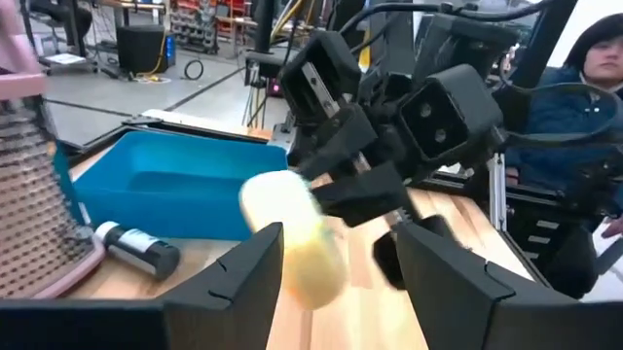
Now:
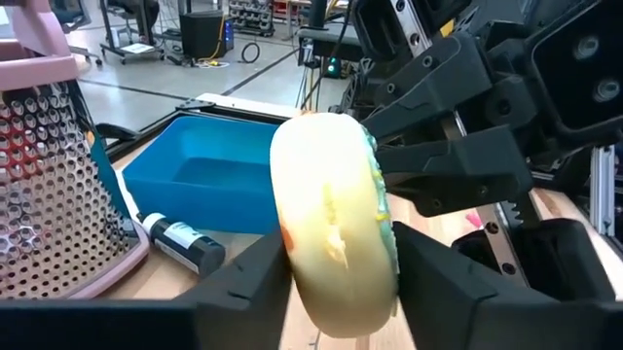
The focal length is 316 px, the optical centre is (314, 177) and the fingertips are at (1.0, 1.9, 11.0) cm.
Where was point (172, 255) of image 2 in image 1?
[128, 259]
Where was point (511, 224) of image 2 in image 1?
[406, 222]
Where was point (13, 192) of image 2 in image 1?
out of view
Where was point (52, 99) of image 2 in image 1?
[13, 113]
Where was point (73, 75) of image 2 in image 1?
[40, 91]
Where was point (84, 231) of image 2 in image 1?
[35, 239]
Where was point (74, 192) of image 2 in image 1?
[27, 202]
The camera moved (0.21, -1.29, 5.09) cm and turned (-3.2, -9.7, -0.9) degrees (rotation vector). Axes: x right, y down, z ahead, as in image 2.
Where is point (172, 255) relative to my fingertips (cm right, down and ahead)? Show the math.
Same point in image 1: (128, 259)
Lens distortion: small, but the point shifts too little to triangulate reliably
Estimated depth ≈ 31.7 cm
Right of the camera = (x - centre x) * depth / focal length = (172 - 314) * 31.7 / 316 = -14.2 cm
Down from the camera = (y - centre y) * depth / focal length = (255 - 177) * 31.7 / 316 = 7.8 cm
From the fingertips = (right, down, depth) - fingertips = (-14.2, 7.8, 31.7) - (1.0, 1.9, 11.0) = (-15.2, 5.9, 20.7) cm
Between the fingers? no
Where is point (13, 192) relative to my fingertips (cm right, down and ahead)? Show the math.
Same point in image 1: out of view, so can't triangulate
Estimated depth ≈ 21.1 cm
Right of the camera ≈ -20.4 cm
Down from the camera ≈ 1.0 cm
From the fingertips = (right, down, depth) - fingertips = (-20.4, 1.0, 21.1) - (1.0, 1.9, 11.0) = (-21.4, -0.9, 10.1) cm
Between the fingers? no
